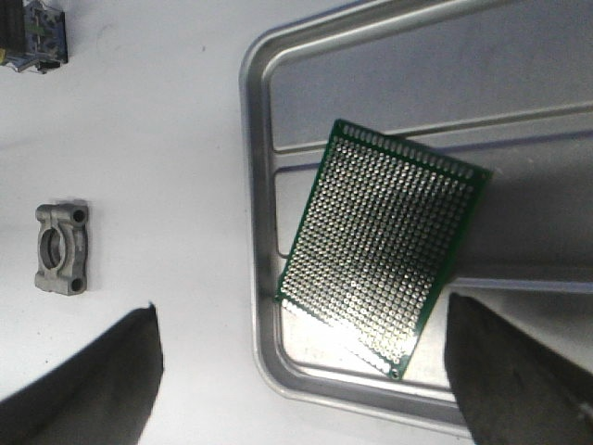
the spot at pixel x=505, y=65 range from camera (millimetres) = 144
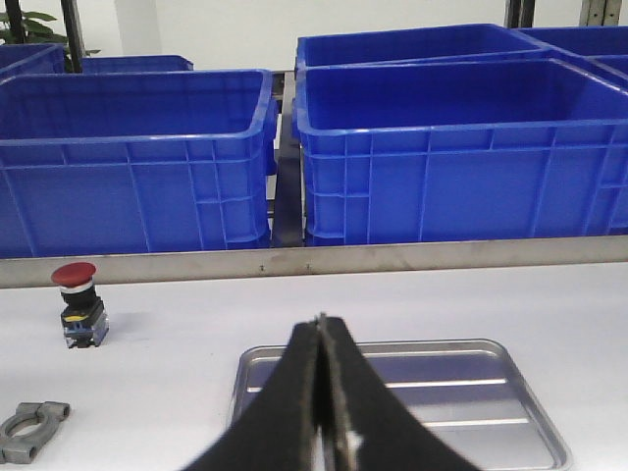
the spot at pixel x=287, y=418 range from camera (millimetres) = 74
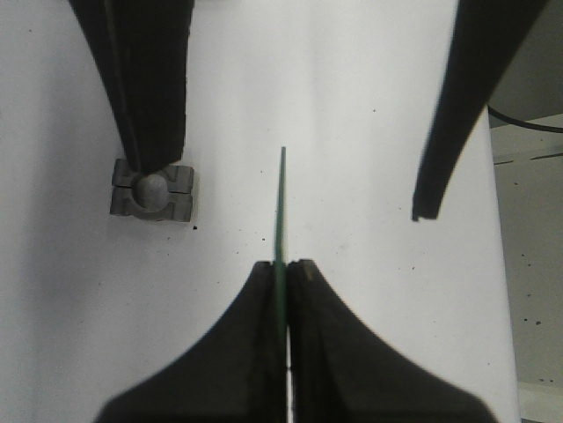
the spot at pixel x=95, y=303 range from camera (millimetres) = 288
